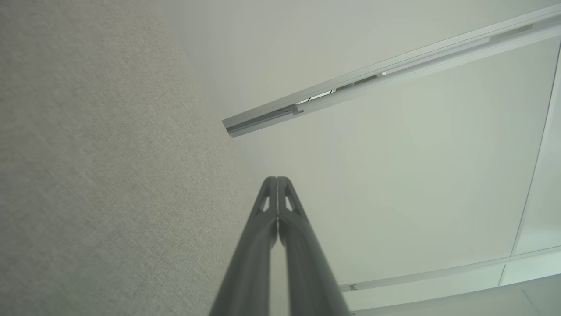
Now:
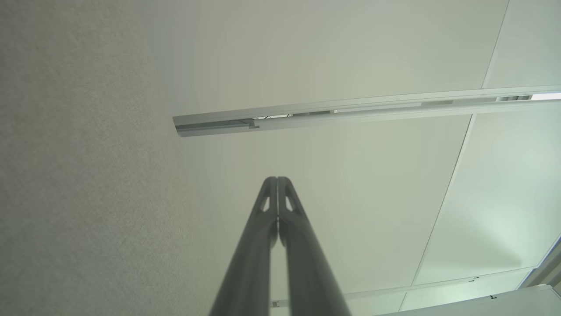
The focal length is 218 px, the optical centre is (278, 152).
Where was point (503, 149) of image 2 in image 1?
out of view
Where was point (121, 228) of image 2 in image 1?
[191, 222]
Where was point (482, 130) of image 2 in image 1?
out of view
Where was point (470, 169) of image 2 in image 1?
out of view
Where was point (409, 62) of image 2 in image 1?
out of view
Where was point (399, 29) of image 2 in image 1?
out of view
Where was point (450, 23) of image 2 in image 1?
out of view
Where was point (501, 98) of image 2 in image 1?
out of view
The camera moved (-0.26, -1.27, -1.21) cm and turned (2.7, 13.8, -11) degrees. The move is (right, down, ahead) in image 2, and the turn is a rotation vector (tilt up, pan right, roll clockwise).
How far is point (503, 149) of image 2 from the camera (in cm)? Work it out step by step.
Match in image 1: out of view, so can't triangulate
Estimated depth ≈ 64.0 cm
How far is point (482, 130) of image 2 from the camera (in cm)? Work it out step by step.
Match in image 1: out of view, so can't triangulate
Estimated depth ≈ 61.1 cm
